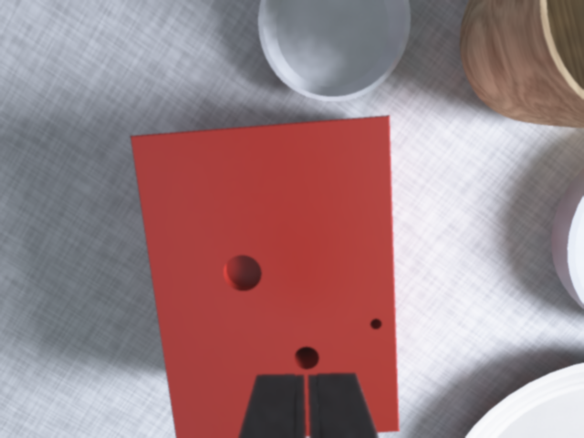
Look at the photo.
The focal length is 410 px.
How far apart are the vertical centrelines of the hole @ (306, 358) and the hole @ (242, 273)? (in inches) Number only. 1.5
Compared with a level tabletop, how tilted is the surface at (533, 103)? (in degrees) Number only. 88
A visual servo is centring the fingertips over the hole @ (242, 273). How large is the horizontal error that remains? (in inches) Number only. 1.1
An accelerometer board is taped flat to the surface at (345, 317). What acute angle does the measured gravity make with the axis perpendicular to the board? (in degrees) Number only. 0
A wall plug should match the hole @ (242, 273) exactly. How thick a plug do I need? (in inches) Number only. 0.5
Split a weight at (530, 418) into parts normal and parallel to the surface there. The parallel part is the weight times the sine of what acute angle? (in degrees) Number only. 0
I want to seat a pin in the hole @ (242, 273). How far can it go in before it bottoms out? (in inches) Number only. 0.2
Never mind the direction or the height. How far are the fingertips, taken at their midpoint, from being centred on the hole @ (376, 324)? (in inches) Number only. 1.0
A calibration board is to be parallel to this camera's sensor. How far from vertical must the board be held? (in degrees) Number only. 79
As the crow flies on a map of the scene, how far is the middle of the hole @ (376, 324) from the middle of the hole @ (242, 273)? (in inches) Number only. 2.0
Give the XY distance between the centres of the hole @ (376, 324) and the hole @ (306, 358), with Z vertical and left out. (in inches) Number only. 1.1
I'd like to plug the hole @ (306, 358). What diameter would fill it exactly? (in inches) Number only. 0.4
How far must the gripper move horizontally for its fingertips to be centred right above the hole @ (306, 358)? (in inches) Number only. 0.5
